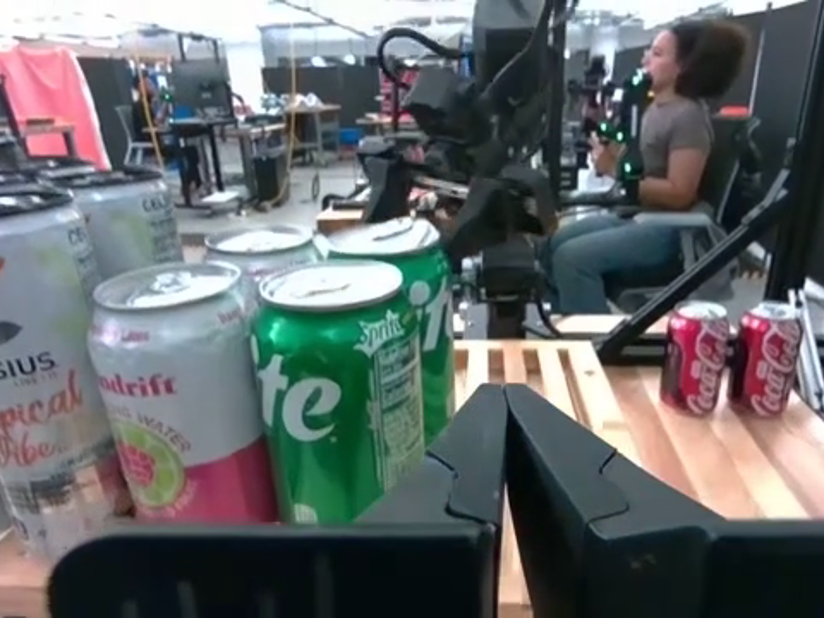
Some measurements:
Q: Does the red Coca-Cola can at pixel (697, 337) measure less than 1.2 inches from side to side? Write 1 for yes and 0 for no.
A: 0
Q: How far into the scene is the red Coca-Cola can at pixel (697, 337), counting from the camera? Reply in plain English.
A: The red Coca-Cola can at pixel (697, 337) lies at roughly 24.4 inches from the camera.
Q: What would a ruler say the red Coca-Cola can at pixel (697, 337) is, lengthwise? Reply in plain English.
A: Tip to tip, the red Coca-Cola can at pixel (697, 337) measures about 5.1 inches.
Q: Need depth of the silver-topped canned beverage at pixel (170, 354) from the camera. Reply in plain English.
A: The silver-topped canned beverage at pixel (170, 354) sits 8.0 inches from the camera.
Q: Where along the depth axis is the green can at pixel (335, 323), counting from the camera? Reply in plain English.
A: The green can at pixel (335, 323) sits 7.8 inches from the camera.
